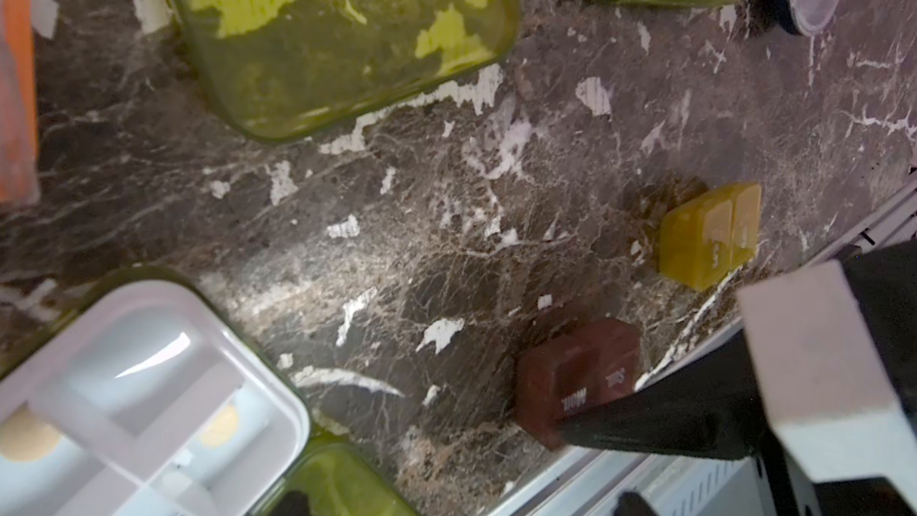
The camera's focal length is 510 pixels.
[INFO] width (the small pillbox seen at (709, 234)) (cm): 6.6
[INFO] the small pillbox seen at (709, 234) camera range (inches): 9.7
